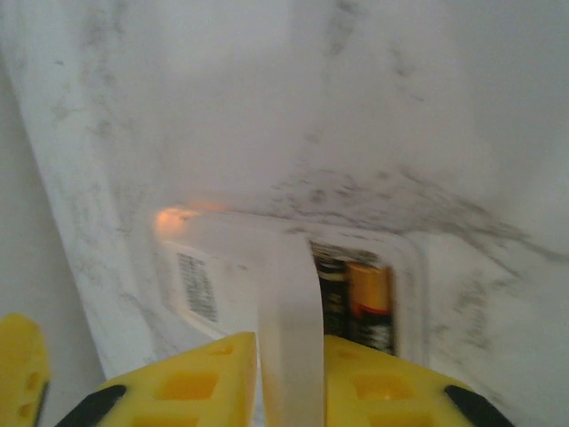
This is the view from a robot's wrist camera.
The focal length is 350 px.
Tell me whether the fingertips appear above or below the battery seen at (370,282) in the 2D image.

Below

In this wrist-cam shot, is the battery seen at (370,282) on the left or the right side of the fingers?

Right

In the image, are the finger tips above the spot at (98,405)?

Yes

